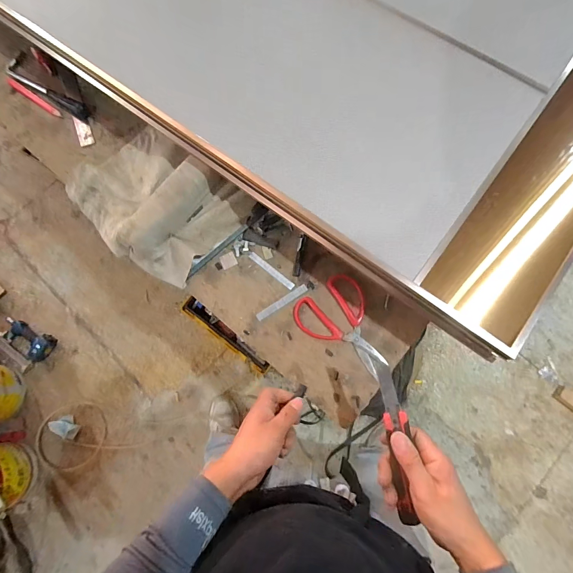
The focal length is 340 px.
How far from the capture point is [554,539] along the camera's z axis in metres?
1.268

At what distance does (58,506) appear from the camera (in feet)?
4.523

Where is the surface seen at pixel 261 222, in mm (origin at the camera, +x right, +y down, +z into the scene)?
(-48, -121, 641)

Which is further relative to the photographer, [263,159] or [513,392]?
[513,392]

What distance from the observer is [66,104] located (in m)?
0.718

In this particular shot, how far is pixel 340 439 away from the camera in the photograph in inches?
52.86

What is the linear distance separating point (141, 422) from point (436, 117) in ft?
4.854

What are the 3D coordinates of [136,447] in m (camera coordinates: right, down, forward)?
(-0.624, 0.669, 1.402)

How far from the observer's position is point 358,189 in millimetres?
649

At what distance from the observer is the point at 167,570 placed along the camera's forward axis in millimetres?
359

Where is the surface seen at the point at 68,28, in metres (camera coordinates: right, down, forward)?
(-0.471, -0.557, 0.728)

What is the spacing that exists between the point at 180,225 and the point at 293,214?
0.225m

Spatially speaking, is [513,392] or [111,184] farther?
[513,392]

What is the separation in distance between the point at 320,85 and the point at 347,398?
0.560 meters

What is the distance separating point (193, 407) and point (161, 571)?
1109 millimetres

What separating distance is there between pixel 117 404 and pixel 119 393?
4.5 cm

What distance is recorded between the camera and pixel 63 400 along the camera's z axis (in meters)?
1.438

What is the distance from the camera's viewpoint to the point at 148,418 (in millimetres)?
1413

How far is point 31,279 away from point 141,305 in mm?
547

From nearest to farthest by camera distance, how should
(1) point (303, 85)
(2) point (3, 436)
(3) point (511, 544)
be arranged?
(1) point (303, 85)
(3) point (511, 544)
(2) point (3, 436)

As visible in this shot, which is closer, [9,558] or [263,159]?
[263,159]

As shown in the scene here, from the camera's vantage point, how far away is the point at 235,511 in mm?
440

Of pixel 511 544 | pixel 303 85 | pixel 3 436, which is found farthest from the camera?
pixel 3 436
